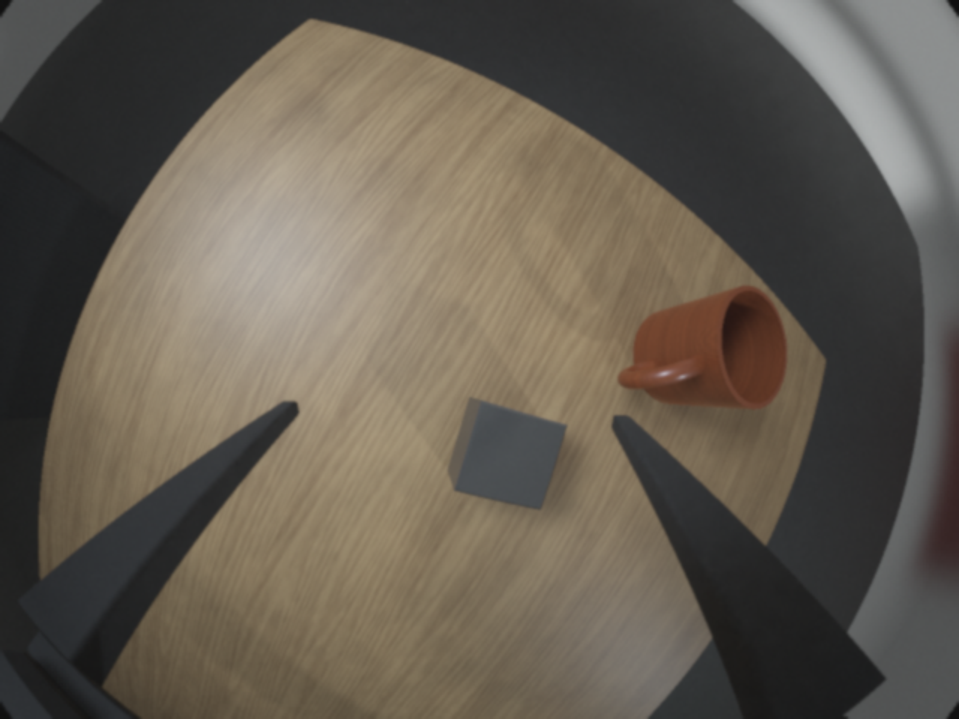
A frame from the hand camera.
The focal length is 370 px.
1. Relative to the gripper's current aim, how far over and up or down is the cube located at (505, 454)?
21 mm right, then 44 mm down
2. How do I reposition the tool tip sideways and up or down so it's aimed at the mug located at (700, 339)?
124 mm right, then 9 mm up
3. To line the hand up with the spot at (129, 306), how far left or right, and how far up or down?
248 mm left, then 32 mm up
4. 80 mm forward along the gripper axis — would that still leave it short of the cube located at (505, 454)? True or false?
false
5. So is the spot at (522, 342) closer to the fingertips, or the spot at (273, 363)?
the spot at (522, 342)
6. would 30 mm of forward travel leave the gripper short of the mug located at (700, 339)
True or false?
true
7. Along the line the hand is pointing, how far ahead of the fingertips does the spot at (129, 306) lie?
74 mm
